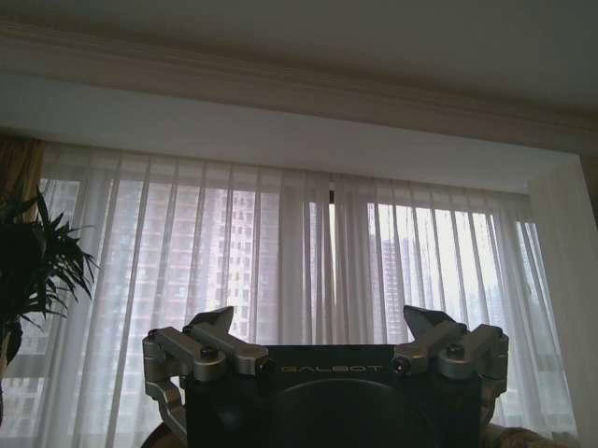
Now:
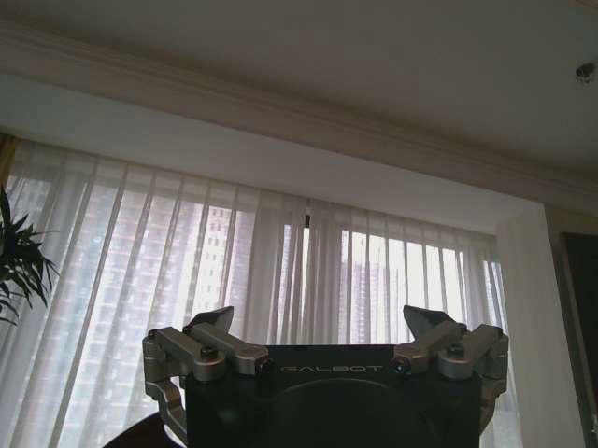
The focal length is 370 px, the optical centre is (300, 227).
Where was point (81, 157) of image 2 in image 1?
[103, 156]
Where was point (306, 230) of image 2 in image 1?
[331, 206]
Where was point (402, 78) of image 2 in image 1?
[418, 37]
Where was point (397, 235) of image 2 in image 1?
[424, 203]
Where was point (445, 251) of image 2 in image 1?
[475, 216]
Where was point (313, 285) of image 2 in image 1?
[343, 261]
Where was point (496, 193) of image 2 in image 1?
[527, 149]
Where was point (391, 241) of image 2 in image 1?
[418, 210]
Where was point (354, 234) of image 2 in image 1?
[380, 206]
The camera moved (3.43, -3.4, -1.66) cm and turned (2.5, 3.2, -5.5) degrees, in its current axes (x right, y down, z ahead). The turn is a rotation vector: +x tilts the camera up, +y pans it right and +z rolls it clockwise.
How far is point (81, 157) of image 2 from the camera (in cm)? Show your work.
In image 1: (103, 156)
Lens distortion: small
With the camera's turn undone = (103, 156) rotated by (-2.5, -3.2, 5.5) degrees = (85, 151)
Shift in y = 151 - 157 = -6 px, too small to triangulate
Estimated depth ≈ 234.7 cm
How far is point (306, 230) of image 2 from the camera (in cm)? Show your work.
In image 1: (331, 206)
Lens distortion: small
With the camera's turn undone = (331, 206) rotated by (-2.5, -3.2, 5.5) degrees = (311, 224)
Shift in y = 224 - 230 = -6 px, too small to triangulate
Estimated depth ≈ 275.5 cm
